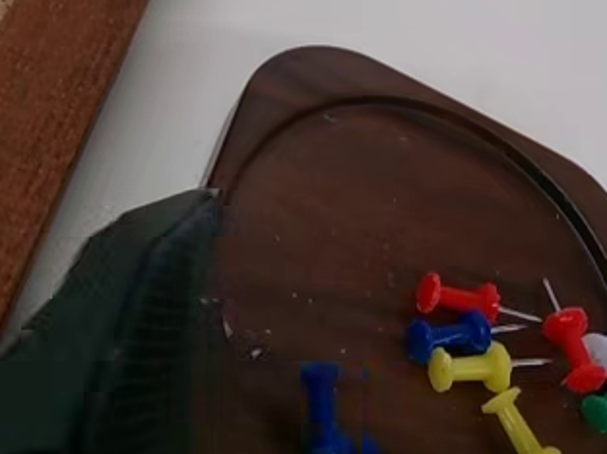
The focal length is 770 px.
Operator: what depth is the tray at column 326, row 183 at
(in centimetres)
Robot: That's 14.5 centimetres.
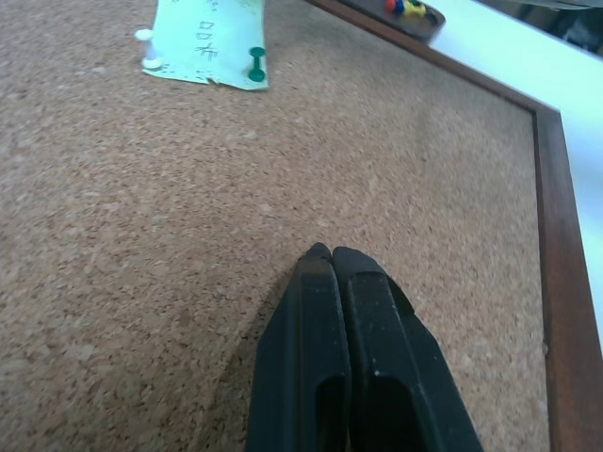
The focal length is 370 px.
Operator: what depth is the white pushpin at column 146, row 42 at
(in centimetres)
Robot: That's 15.5 centimetres.
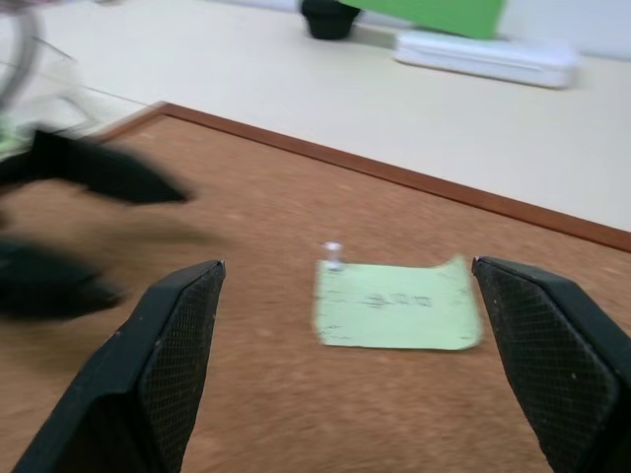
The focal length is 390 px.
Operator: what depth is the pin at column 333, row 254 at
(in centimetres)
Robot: That's 19.3 centimetres.
